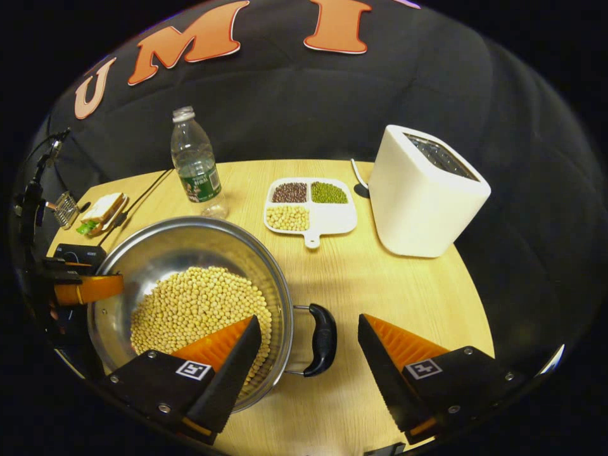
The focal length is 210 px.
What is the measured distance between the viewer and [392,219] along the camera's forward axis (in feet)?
0.871

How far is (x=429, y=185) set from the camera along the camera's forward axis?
194 millimetres

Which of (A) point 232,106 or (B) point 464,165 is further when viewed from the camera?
(A) point 232,106

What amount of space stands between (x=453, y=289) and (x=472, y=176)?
0.196 metres

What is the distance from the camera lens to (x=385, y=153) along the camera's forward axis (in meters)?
0.317

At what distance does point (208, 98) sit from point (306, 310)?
638 mm

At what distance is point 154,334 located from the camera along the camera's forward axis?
6.96 inches

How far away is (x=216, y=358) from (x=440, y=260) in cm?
34.7

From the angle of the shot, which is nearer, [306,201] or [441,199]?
[441,199]

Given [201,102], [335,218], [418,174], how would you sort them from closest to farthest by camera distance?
[418,174]
[335,218]
[201,102]

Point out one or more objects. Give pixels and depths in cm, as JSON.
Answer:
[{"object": "white tray", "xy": [310, 206], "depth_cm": 37.0}, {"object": "toaster", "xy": [418, 196], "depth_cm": 21.2}]

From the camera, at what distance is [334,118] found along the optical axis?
50.7 centimetres

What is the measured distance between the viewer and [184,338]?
0.183 metres

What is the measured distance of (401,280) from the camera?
10.48 inches

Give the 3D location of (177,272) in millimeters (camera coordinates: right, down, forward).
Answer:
(-185, 71, 247)

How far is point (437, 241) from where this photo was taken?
0.254m

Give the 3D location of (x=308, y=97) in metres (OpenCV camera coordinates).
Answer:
(0.011, -0.410, 0.455)

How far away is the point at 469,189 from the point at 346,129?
18.16 inches
